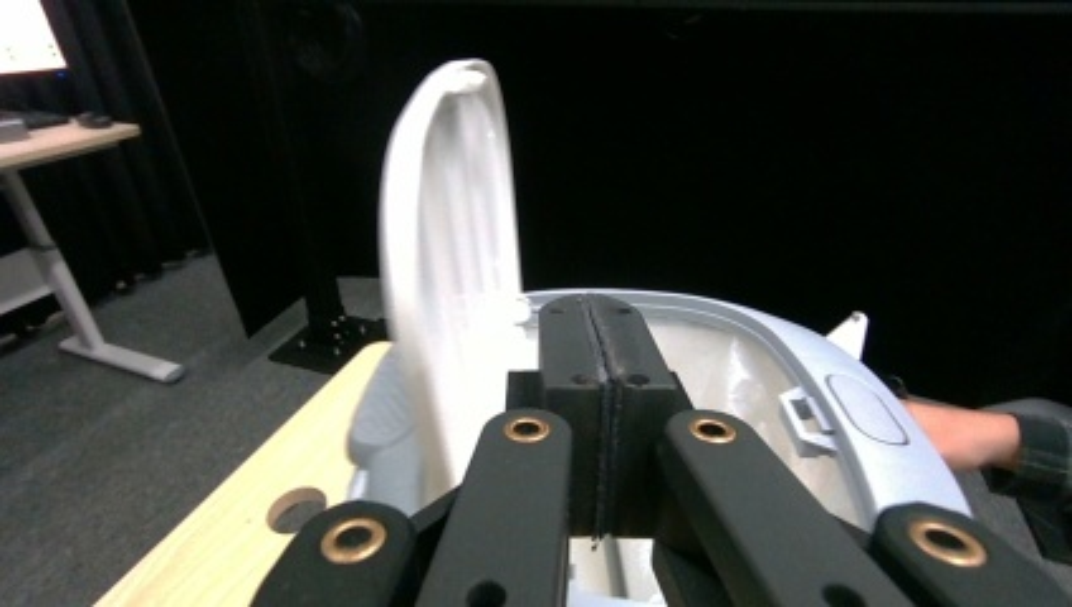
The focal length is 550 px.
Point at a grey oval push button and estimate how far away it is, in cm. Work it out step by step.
Position in the image: (865, 410)
Endpoints: (830, 375), (898, 443)
Size in pixels = sqrt((898 - 830)^2 + (443 - 375)^2) = 96 px
Real size: about 3.7 cm
Depth = focal length * real size / size in pixels = 550 * 3.7 / 96 = 21.2 cm
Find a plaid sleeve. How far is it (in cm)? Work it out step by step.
Position in the image: (1040, 481)
Endpoints: (1026, 497), (1035, 417)
Size in pixels = sqrt((1035 - 1026)^2 + (497 - 417)^2) = 81 px
Real size: about 6.4 cm
Depth = focal length * real size / size in pixels = 550 * 6.4 / 81 = 43.5 cm
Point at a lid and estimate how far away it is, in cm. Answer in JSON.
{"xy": [474, 282], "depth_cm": 19.5}
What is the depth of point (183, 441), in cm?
145.4
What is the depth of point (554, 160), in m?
1.416
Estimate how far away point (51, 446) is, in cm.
143.9
